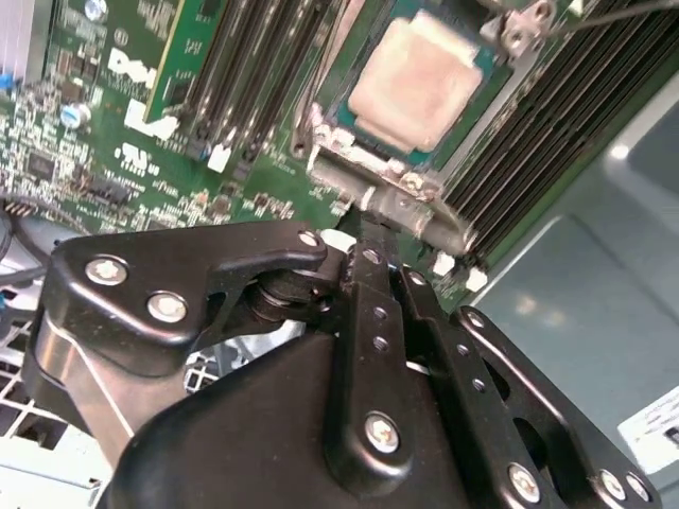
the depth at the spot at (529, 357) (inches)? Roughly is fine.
About 7 inches
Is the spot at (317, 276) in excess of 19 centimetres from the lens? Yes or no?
No
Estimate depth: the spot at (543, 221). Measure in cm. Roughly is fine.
About 20 centimetres
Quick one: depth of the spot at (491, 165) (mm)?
About 192 millimetres
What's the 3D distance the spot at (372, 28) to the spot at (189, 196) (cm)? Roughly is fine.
About 11 centimetres
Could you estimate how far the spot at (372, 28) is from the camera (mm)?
About 159 millimetres
